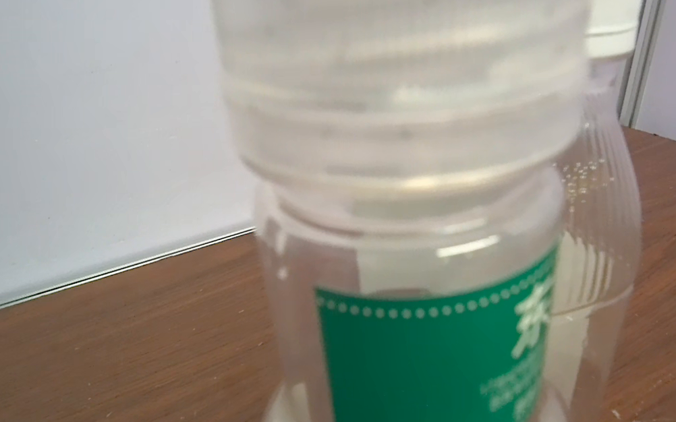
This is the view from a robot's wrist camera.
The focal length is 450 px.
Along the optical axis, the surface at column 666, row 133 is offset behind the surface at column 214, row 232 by 14.7 cm.
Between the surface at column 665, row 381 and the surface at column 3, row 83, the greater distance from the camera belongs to the surface at column 3, row 83.
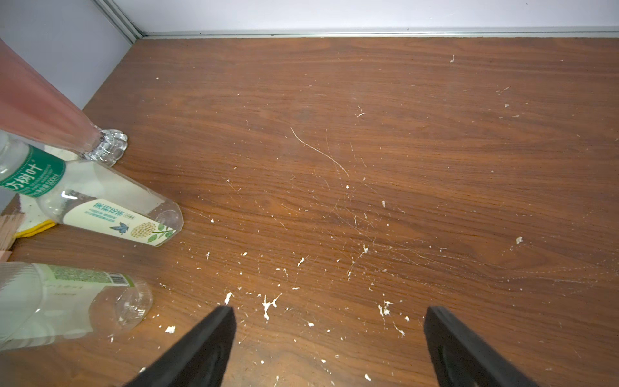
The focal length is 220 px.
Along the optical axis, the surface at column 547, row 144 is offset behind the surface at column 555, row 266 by 6.6 cm.
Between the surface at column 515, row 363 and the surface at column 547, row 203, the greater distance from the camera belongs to the surface at column 547, row 203.
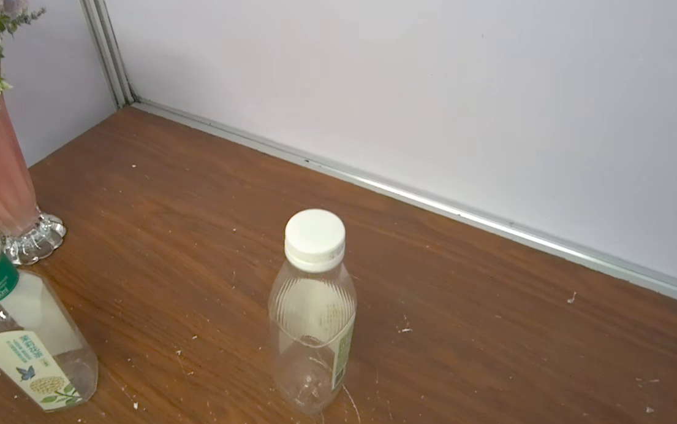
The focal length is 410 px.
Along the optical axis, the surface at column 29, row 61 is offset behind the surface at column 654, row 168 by 13.0 cm.
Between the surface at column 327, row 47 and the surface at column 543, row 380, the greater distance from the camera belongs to the surface at column 327, row 47.
